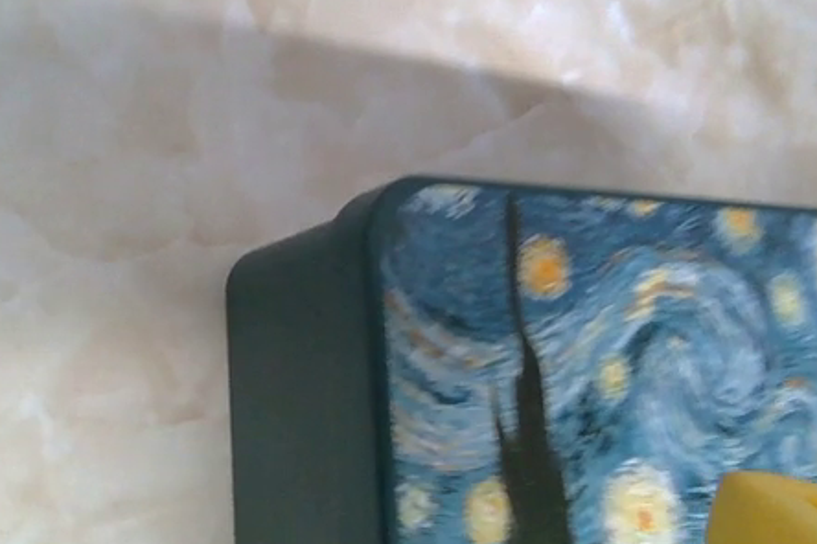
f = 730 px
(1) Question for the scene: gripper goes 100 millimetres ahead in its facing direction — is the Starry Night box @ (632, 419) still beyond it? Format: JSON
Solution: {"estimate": false}
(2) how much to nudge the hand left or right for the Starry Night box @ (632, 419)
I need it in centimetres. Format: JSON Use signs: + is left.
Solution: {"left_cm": -5.7}
